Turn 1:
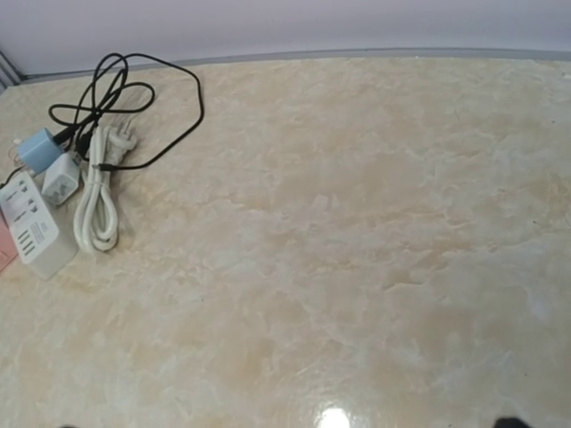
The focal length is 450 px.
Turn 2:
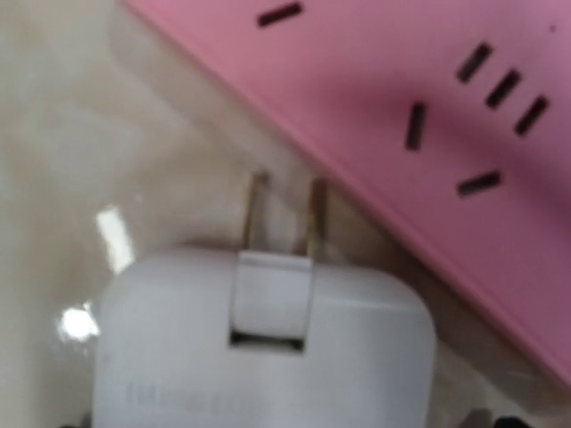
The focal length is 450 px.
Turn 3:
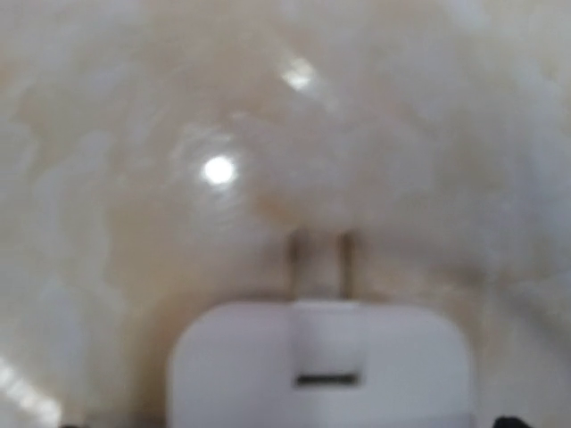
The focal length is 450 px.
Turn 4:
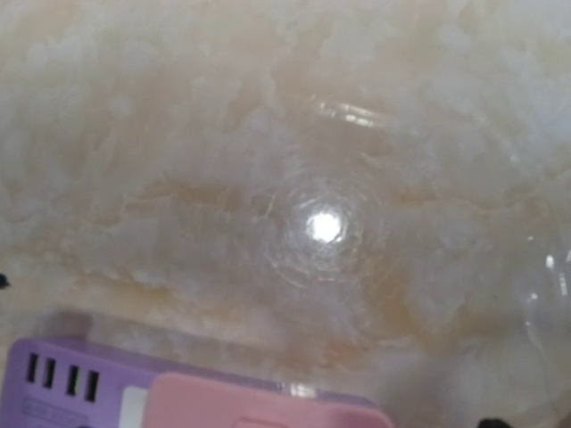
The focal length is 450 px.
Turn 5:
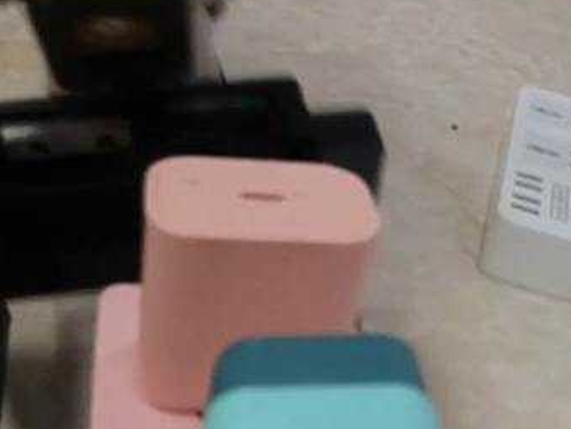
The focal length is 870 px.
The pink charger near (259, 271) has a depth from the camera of 152 millimetres.
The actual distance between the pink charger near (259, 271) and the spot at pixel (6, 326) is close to 140 millimetres.
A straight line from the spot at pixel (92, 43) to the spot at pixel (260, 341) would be 116 millimetres long.
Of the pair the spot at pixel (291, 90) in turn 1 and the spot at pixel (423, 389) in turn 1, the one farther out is the spot at pixel (291, 90) in turn 1.
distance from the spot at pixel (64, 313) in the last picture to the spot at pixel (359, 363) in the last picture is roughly 240 millimetres
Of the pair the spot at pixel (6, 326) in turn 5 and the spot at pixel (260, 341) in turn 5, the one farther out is the spot at pixel (6, 326) in turn 5.
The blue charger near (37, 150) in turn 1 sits 485 millimetres from the camera.
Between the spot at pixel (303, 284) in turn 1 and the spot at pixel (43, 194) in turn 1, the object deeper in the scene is the spot at pixel (43, 194) in turn 1.
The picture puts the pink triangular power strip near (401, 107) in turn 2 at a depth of 66 millimetres.
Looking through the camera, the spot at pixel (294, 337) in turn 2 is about 82 millimetres away.
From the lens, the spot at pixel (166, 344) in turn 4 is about 196 millimetres away.
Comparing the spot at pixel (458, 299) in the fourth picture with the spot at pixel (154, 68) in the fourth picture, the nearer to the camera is the spot at pixel (458, 299) in the fourth picture.
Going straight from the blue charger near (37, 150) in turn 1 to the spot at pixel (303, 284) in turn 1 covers 357 millimetres.
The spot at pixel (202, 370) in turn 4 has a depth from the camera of 190 millimetres.
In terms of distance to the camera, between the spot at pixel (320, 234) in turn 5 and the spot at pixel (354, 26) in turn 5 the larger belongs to the spot at pixel (354, 26) in turn 5.
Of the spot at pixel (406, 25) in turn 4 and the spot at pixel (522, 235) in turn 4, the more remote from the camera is the spot at pixel (406, 25) in turn 4.
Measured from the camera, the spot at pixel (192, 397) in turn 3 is 79 millimetres away.
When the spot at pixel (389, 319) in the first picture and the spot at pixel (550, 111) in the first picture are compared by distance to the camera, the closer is the spot at pixel (389, 319) in the first picture.
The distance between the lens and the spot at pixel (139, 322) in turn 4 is 201 millimetres.
